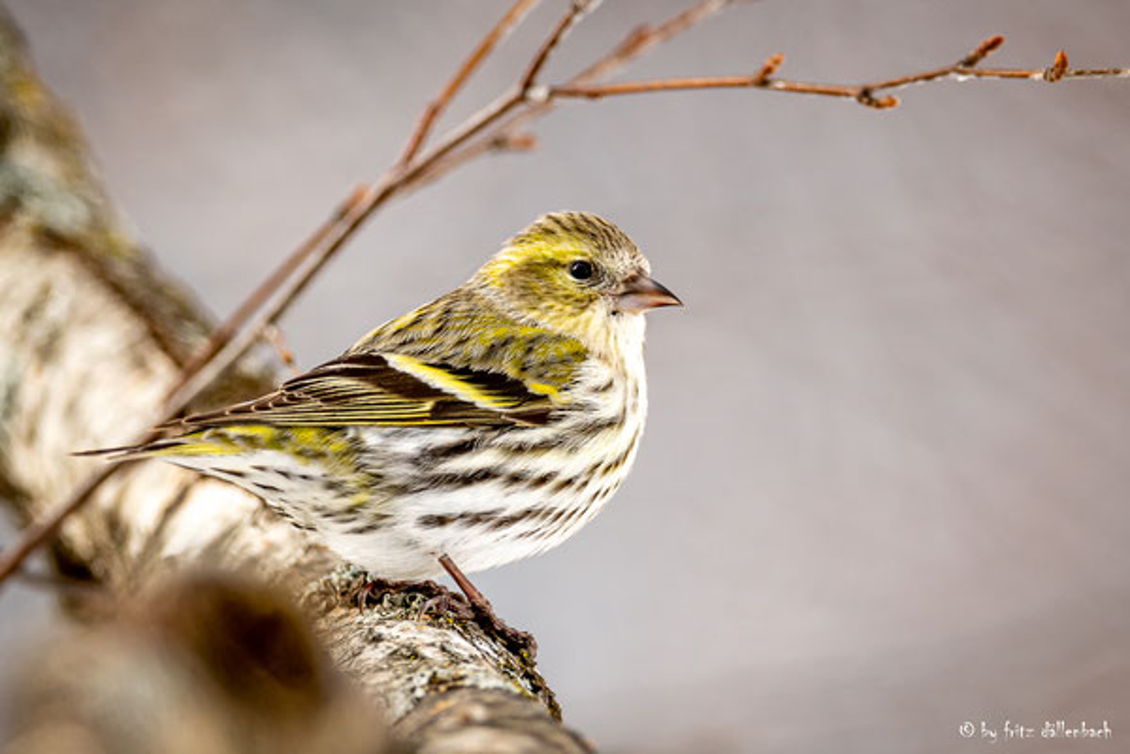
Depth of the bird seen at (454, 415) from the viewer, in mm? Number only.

289

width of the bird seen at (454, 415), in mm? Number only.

49

